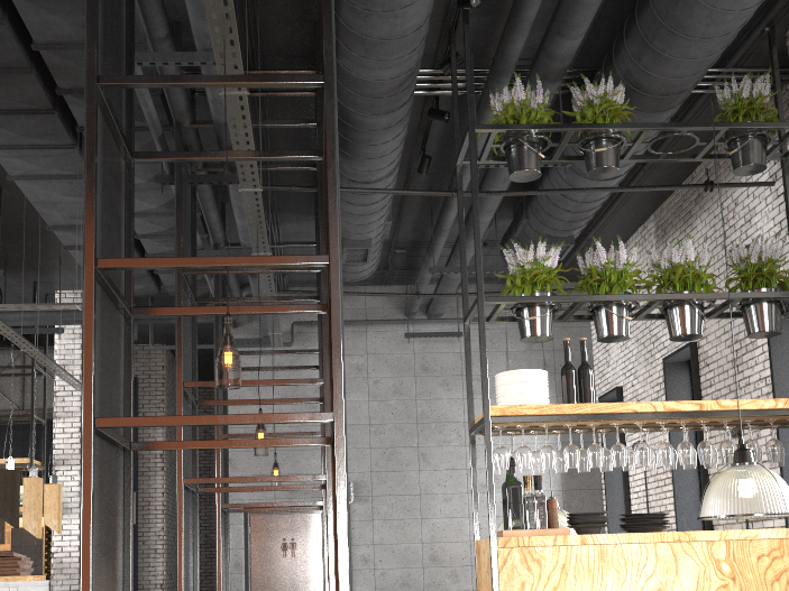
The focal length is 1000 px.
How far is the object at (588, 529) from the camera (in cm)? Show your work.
Endpoints: (570, 527), (607, 525)
Physical span ≈ 23.0 cm
Apparent span = sqrt((607 - 570)^2 + (527 - 525)^2) = 37 px
Depth = focal length * physical span / apparent span = 1000 * 23.0 / 37 = 621.6 cm
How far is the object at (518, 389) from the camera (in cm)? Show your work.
Endpoints: (495, 391), (548, 389)
Physical span ≈ 33.6 cm
Apparent span = sqrt((548 - 495)^2 + (391 - 389)^2) = 53 px
Depth = focal length * physical span / apparent span = 1000 * 33.6 / 53 = 634.0 cm
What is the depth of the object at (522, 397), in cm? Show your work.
Endpoints: (495, 398), (549, 398)
Physical span ≈ 34.1 cm
Apparent span = 549 - 495 = 54 px
Depth = focal length * physical span / apparent span = 1000 * 34.1 / 54 = 631.5 cm
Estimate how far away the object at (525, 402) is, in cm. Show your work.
Endpoints: (495, 402), (548, 402)
Physical span ≈ 33.5 cm
Apparent span = 548 - 495 = 53 px
Depth = focal length * physical span / apparent span = 1000 * 33.5 / 53 = 632.1 cm
